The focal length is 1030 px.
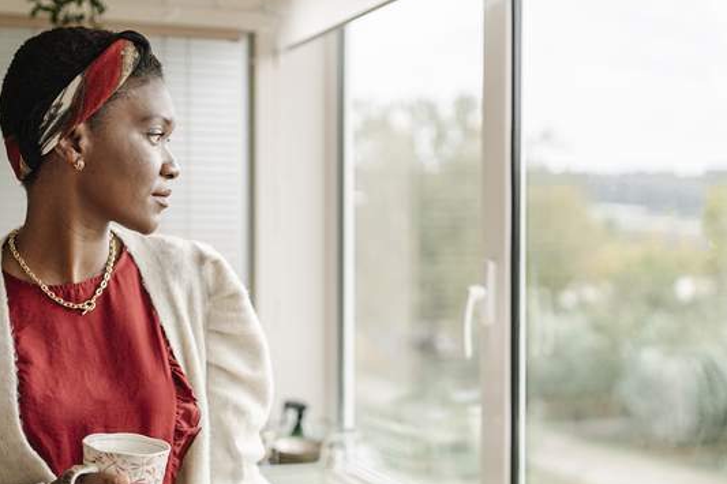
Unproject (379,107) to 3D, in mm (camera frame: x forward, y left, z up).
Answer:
(2955, -46, 384)

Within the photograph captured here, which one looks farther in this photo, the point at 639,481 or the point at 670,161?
the point at 639,481

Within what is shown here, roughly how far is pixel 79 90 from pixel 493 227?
1.16 meters

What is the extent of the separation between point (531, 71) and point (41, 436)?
1.33m

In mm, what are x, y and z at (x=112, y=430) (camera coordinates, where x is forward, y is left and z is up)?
(1186, 293, -220)

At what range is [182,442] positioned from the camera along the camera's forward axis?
1.25 metres

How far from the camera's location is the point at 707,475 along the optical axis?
253cm

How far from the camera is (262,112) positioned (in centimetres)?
296

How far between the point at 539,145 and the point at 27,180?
1.40 m

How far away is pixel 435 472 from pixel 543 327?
26.7 inches

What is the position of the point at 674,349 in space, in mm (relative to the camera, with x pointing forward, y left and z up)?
(3082, -912, -317)

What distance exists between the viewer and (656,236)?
314 centimetres

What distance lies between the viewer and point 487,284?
2.15m

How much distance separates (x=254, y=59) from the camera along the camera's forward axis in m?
2.94

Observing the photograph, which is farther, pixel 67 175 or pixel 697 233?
pixel 697 233

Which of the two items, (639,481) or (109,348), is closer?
(109,348)

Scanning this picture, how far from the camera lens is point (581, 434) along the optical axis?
140 inches

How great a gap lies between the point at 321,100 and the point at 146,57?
187cm

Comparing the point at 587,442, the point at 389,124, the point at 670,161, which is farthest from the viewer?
the point at 587,442

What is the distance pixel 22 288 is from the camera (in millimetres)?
1211

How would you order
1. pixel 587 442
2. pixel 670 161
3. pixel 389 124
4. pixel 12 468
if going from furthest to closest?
1. pixel 587 442
2. pixel 389 124
3. pixel 670 161
4. pixel 12 468

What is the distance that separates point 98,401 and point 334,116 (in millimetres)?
1954

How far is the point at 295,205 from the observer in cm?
303
